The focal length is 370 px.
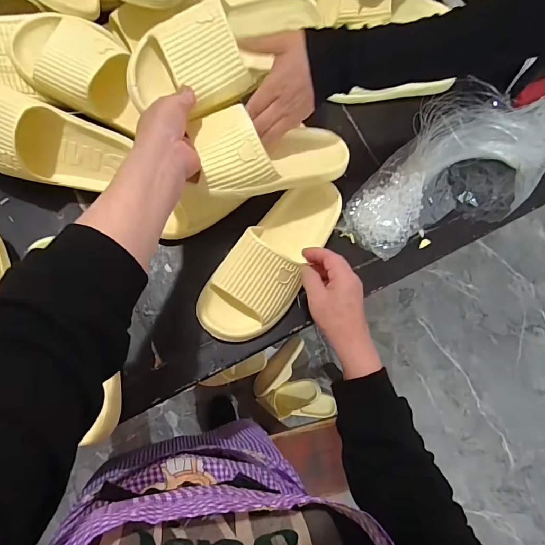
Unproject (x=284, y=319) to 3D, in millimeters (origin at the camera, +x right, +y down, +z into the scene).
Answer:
(16, 66, 519)

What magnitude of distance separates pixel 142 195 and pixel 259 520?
269 mm

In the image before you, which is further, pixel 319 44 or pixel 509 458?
pixel 509 458

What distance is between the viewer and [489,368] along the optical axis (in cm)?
151.7

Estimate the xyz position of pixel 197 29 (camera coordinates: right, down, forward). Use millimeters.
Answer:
(-80, -256, 409)

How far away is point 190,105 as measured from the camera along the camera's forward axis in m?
0.409

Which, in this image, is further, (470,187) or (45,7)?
(470,187)

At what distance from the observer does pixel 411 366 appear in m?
1.467

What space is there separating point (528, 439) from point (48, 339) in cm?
182.7

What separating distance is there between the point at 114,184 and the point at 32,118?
0.206 meters

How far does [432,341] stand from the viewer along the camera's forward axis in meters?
1.503

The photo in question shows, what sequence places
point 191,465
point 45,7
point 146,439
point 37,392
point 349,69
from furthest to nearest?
1. point 146,439
2. point 349,69
3. point 45,7
4. point 191,465
5. point 37,392

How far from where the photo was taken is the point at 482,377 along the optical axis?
59.26 inches

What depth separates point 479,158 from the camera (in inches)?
24.21

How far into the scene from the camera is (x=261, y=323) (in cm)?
49.3

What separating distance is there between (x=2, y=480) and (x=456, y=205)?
0.619 m

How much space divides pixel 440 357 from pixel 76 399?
4.946 feet

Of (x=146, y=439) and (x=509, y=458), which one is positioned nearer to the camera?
(x=146, y=439)

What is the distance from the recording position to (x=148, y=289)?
0.507 meters

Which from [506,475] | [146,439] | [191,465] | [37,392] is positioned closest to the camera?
[37,392]

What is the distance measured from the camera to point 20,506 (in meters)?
0.181

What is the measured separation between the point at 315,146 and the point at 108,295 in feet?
1.161

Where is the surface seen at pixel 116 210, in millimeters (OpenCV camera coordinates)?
(-127, -49, 300)
